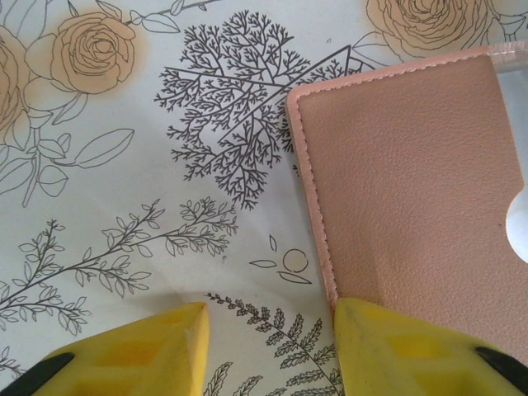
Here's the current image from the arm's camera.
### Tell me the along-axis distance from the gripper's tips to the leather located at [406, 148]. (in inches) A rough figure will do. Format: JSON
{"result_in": 1}

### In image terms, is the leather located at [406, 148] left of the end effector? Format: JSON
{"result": false}

